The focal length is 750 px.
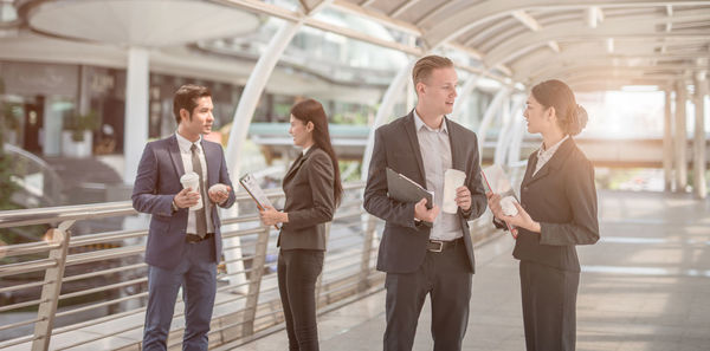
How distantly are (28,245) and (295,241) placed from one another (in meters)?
1.28

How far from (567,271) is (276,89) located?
45448 mm

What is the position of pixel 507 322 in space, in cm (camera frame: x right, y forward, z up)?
(122, 598, -117)

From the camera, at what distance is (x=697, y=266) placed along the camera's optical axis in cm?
895

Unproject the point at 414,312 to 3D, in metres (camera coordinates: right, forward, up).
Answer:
(0.26, 3.23, -0.59)

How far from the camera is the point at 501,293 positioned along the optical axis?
7191mm

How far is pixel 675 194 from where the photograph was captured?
23.6 meters

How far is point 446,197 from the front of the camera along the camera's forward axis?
119 inches

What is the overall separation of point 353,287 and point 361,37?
2584mm

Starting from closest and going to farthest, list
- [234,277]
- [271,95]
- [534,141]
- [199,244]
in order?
1. [199,244]
2. [234,277]
3. [534,141]
4. [271,95]

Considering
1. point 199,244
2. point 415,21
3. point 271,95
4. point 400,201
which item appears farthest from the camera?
point 271,95

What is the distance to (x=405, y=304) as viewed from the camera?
10.5 feet

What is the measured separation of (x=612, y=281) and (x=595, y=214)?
5232 millimetres

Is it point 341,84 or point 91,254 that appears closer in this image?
point 91,254

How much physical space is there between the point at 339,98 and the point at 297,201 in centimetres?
5137

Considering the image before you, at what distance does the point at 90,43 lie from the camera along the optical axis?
3038 cm

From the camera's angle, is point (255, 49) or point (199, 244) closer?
point (199, 244)

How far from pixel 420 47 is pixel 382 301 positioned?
12.3 feet

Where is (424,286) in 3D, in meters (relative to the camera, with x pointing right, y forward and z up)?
(0.30, 3.22, -0.48)

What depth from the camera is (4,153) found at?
1970cm

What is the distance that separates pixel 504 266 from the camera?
893cm

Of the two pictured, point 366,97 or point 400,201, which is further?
point 366,97

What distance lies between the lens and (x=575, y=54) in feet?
48.8
